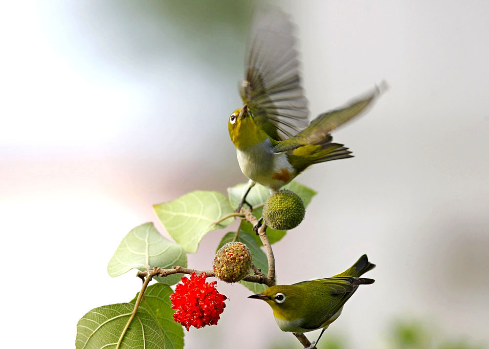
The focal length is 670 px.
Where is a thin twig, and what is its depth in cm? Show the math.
Position in the image: (211, 273)
Endpoints: (136, 275), (271, 249)
Apparent size = sqrt((271 - 136)^2 + (275 - 249)^2) = 137 px
Real size: about 9.3 cm
Distance = focal length * real size / apparent size = 670 * 9.3 / 137 = 45.5 cm
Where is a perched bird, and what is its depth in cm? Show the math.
Position in the image: (282, 112)
Endpoints: (270, 11), (289, 181)
Apparent size = sqrt((289 - 270)^2 + (181 - 11)^2) = 171 px
Real size: about 11.7 cm
Distance = focal length * real size / apparent size = 670 * 11.7 / 171 = 45.8 cm
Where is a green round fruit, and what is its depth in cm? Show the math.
Position in the image: (283, 210)
Endpoints: (263, 219), (303, 202)
Apparent size = sqrt((303 - 263)^2 + (219 - 202)^2) = 43 px
Real size: about 3.1 cm
Distance = focal length * real size / apparent size = 670 * 3.1 / 43 = 48.3 cm
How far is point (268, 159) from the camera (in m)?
0.474
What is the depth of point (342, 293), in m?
0.490
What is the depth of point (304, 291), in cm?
46.1
